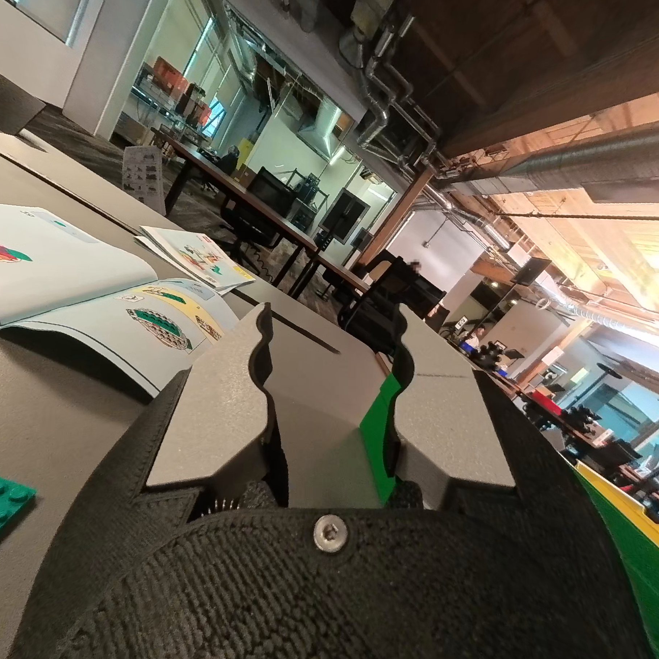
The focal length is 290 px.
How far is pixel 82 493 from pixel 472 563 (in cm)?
7.6

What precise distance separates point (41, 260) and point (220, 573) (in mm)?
286

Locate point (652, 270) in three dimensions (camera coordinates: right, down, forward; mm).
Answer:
(5120, -916, 4537)

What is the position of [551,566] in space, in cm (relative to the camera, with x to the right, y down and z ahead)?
(3.8, 4.0, 4.8)

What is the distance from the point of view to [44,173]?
0.38m

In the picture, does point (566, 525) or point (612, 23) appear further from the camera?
point (612, 23)

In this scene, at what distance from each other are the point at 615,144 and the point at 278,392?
11.154 ft

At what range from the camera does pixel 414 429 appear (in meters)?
0.07

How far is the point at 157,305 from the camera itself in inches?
9.47

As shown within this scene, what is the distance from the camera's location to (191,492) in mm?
61

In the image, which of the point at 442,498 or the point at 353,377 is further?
the point at 353,377

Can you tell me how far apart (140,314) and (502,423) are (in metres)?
0.23

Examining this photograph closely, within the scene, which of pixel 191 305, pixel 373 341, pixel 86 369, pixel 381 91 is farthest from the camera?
pixel 381 91

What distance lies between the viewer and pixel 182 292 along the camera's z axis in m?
0.28

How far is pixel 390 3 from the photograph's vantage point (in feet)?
8.93

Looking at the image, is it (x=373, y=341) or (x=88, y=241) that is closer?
(x=88, y=241)

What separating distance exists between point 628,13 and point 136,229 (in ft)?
12.52

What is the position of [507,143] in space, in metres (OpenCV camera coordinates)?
(2.287, -2.380, 3.717)

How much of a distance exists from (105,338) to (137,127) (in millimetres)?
6151

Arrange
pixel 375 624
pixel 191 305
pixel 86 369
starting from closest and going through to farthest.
pixel 375 624 → pixel 86 369 → pixel 191 305

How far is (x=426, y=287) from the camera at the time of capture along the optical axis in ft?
6.52

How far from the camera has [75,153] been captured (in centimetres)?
291.3

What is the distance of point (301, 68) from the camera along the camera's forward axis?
4095 millimetres
